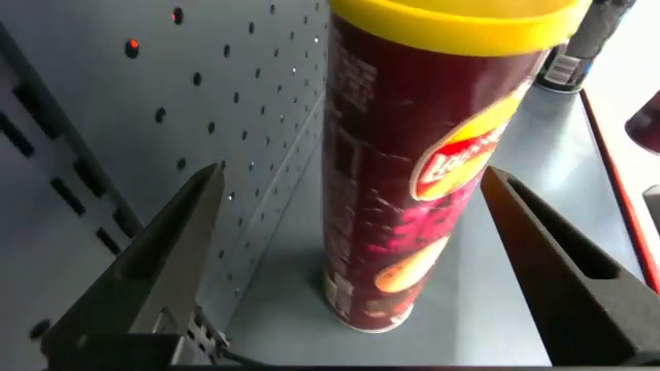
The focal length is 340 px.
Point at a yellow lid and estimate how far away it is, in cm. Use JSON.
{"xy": [466, 27], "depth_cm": 7.0}
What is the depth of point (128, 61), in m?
0.11
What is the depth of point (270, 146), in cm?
24.4
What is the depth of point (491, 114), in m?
0.09
